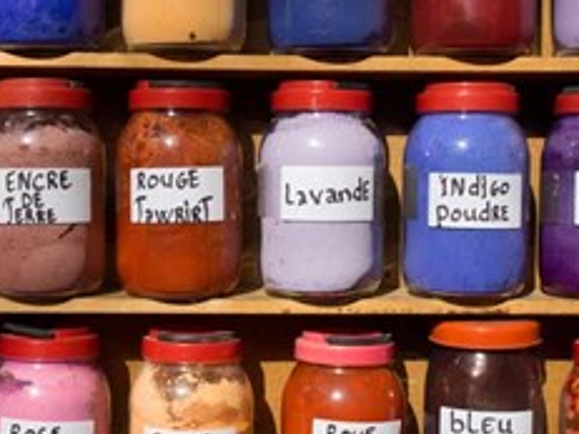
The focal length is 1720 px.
Work out how long the jar lid near (487, 334) is. (Unit: metres)
I'd guess 0.09 meters.

